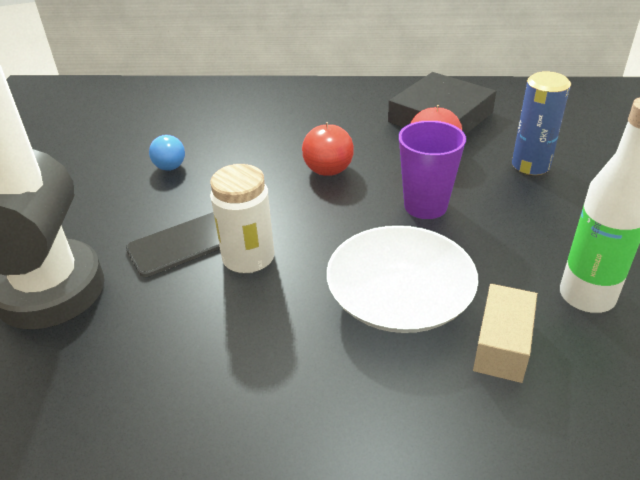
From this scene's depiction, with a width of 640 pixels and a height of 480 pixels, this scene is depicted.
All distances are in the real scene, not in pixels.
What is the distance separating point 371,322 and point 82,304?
0.32 m

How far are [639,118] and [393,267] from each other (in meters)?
0.30

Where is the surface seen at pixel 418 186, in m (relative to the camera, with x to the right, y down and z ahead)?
(0.121, -0.066, 0.768)

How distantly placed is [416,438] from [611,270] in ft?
0.87

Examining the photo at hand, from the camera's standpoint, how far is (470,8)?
122.5 cm

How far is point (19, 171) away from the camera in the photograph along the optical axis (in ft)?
1.95

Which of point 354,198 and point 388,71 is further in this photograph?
point 388,71

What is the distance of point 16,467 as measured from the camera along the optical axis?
552mm

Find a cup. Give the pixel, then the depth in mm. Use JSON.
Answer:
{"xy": [428, 169], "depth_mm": 743}

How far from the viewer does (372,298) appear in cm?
69.2

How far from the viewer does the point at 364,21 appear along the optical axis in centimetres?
125.8

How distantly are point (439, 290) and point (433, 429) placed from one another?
0.18 metres

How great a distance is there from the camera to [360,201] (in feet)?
2.75

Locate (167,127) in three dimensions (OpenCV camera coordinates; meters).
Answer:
(-0.247, -0.183, 1.010)

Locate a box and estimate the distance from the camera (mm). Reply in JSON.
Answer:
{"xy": [448, 97], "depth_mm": 972}

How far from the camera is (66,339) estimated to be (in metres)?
0.67

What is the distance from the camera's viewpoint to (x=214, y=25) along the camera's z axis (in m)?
1.29

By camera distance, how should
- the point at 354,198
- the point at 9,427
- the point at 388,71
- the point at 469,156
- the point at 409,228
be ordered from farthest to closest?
the point at 388,71 > the point at 469,156 > the point at 354,198 > the point at 409,228 > the point at 9,427

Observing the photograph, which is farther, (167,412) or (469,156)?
(469,156)
